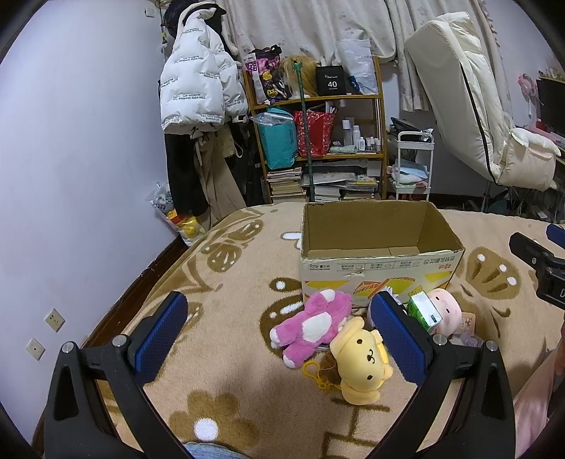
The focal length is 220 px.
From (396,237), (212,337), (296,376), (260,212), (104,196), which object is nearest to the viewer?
(296,376)

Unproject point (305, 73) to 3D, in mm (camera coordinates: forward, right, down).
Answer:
(907, 134, -805)

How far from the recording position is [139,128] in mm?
957

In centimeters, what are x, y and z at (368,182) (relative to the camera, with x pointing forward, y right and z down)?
(114.4, 50.6, -27.1)

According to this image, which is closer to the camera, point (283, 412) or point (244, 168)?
point (283, 412)

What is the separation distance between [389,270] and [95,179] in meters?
1.197

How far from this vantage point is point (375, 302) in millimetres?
99

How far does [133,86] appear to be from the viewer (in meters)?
0.838

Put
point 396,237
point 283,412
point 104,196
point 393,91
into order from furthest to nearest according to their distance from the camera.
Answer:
point 393,91
point 104,196
point 396,237
point 283,412

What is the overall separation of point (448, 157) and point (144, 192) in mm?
1947

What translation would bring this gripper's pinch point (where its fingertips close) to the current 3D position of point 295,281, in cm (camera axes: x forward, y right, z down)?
(25.1, 2.8, 5.6)

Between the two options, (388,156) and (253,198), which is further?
(253,198)

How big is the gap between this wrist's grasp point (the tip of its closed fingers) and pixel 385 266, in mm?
187

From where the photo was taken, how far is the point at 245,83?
94.1 cm

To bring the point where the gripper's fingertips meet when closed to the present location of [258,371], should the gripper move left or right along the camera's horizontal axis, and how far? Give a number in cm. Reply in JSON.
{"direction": "left", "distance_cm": 2.8}

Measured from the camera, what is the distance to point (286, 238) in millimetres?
504

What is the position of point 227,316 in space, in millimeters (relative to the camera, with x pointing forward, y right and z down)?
(339, -87, 146)

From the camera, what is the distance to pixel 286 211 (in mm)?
626

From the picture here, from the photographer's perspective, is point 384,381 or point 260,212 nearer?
point 384,381

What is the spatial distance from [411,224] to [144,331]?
0.442 metres

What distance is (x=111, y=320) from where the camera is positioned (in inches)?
31.87

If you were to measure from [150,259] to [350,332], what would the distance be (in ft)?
4.056

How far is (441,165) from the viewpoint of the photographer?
3.770 feet

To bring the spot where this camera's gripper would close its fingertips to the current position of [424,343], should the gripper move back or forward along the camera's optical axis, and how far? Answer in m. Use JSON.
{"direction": "back", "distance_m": 0.072}

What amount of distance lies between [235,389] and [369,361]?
0.175m

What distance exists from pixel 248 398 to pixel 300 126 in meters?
1.126

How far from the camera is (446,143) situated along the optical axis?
2.768 feet
